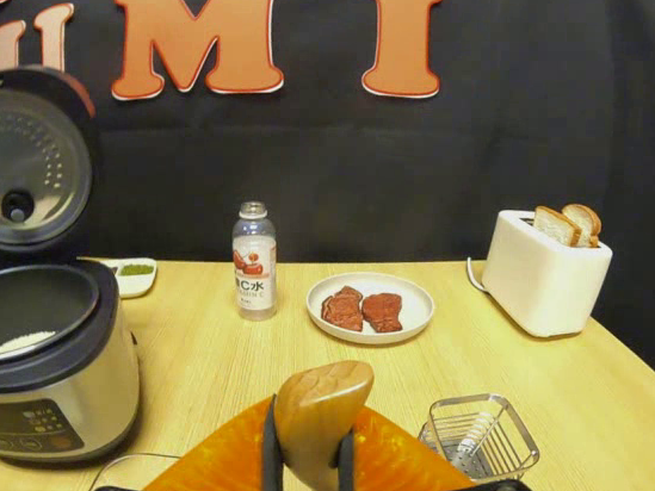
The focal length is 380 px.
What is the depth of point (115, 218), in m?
0.822
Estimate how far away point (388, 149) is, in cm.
77.1
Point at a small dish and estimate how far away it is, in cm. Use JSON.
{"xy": [365, 280], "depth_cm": 69.9}
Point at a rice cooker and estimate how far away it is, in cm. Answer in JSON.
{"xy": [20, 349], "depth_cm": 22.3}
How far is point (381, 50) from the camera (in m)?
0.690
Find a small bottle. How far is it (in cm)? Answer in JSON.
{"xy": [254, 238], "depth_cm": 55.9}
